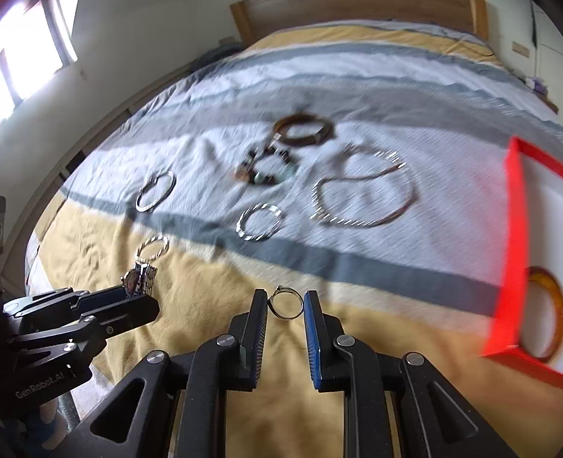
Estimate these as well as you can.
**Question:** What's farther from the viewpoint: pixel column 432, row 303 or pixel column 230, row 236?
**Answer:** Pixel column 230, row 236.

**Question:** In this picture, how far from the camera is pixel column 294, row 141?
**Answer:** Approx. 25.7 centimeters.

**Question:** For this image, determine the depth of pixel column 113, row 178.
**Answer:** Approx. 38.7 centimeters.

**Question:** What's the depth to pixel column 346, row 201?
**Answer:** Approx. 18.4 centimeters.

**Question:** how far away is pixel column 277, row 396 from the camera in this shot
**Answer:** Approx. 10.5 centimeters.

